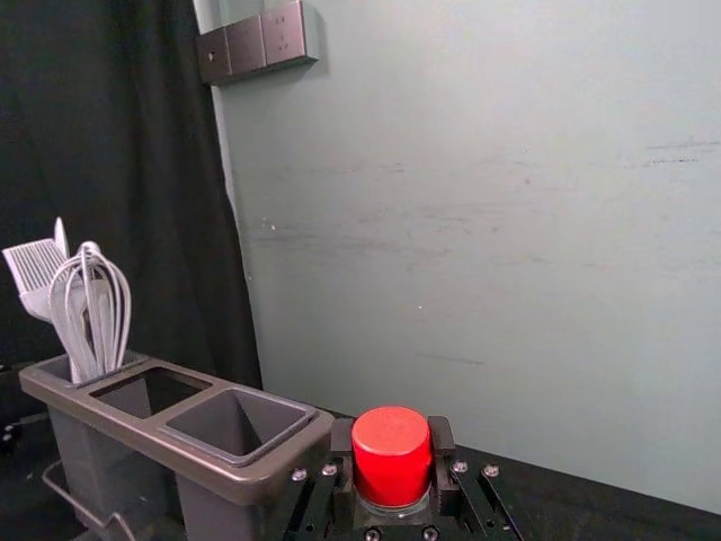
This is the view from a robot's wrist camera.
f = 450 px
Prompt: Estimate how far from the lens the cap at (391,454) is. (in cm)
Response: 13.7

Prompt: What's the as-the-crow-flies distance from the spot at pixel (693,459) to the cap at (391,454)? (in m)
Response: 0.671

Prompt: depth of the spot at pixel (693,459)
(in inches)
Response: 23.6

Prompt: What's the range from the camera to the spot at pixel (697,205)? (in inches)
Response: 20.9

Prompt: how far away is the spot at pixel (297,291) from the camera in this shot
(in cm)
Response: 89.7

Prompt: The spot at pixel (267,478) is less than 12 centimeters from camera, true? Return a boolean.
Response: False

